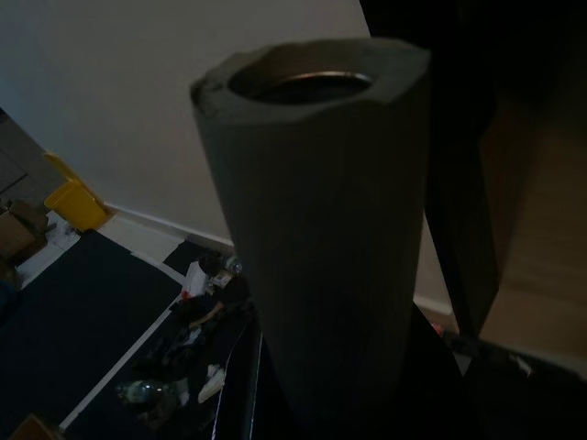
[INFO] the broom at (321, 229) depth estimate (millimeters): 51
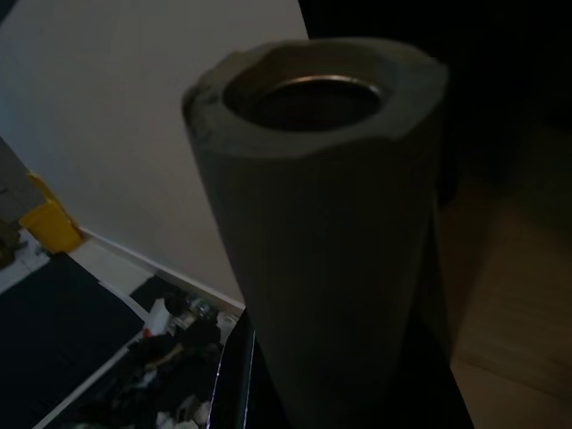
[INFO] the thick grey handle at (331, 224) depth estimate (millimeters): 50
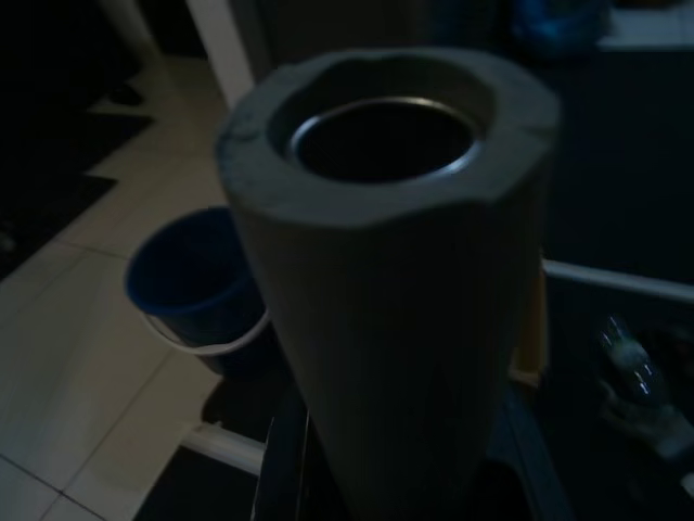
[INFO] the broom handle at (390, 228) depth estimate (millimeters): 46
